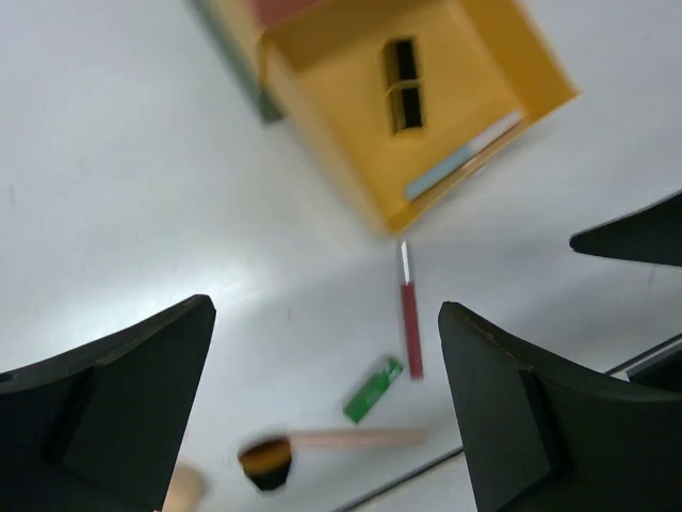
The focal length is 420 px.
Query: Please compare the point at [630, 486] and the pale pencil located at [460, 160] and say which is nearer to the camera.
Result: the point at [630, 486]
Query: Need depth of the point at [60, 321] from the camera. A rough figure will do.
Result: 36 centimetres
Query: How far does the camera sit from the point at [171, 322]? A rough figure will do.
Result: 12 centimetres
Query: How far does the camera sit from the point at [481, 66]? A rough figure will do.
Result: 36 centimetres
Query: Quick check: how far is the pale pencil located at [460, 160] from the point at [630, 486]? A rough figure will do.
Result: 32 centimetres
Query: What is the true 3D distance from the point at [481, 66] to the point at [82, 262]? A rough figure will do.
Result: 39 centimetres
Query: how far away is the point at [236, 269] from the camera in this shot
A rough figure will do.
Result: 38 centimetres
